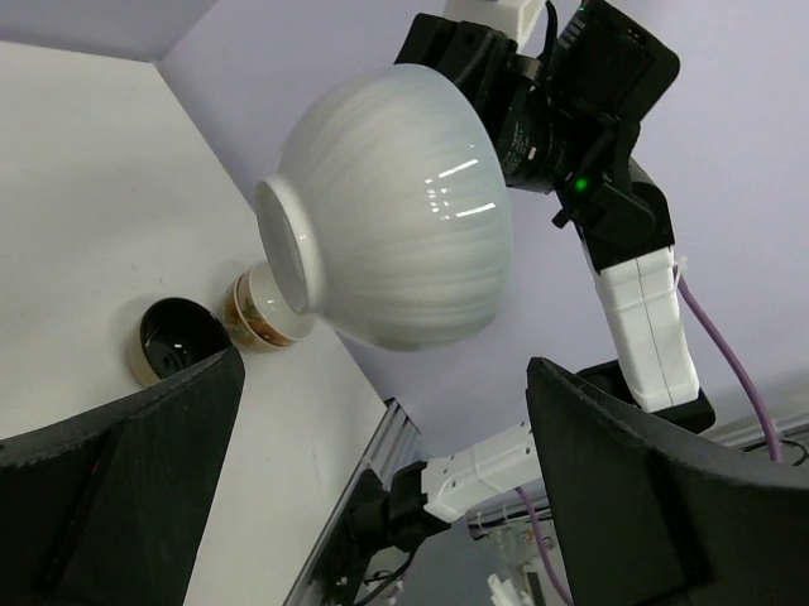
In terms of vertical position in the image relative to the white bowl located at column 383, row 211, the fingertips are further down.
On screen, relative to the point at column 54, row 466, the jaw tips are higher.
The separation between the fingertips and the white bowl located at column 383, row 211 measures 1.9in.
